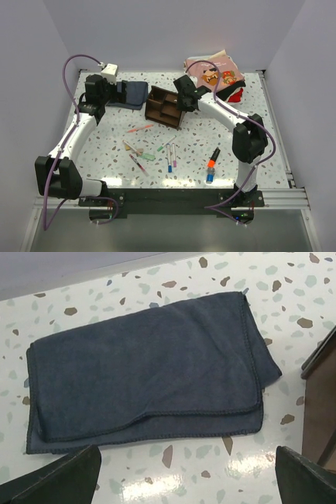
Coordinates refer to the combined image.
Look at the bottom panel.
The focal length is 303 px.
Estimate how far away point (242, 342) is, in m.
0.39
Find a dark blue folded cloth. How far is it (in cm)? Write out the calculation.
Location: (144, 368)
Edges: (29, 384), (272, 360)
Span in pixels = √((272 − 29)² + (384 − 360)²) = 244 px
Real span ≈ 31.8 cm
Distance = focal length × real span / span in pixels = 303 × 31.8 / 244 = 39.5 cm
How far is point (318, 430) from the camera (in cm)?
30.5
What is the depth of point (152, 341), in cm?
40.0
